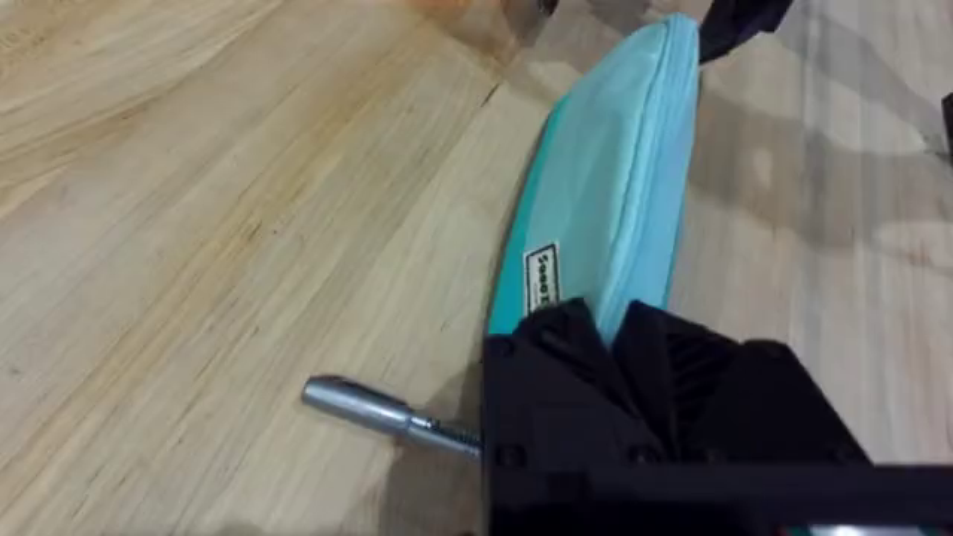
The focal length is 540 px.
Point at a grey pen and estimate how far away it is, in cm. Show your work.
Location: (365, 405)
Opposite edges: (386, 433), (399, 399)
Span in pixels = sqrt((399 - 386)**2 + (433 - 399)**2) = 36 px
True span ~ 1.5 cm
Distance from the camera = focal length * true span / span in pixels = 540 * 1.5 / 36 = 22.5 cm
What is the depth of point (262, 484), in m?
0.20
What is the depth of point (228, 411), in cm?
21.2
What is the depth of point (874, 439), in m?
0.30
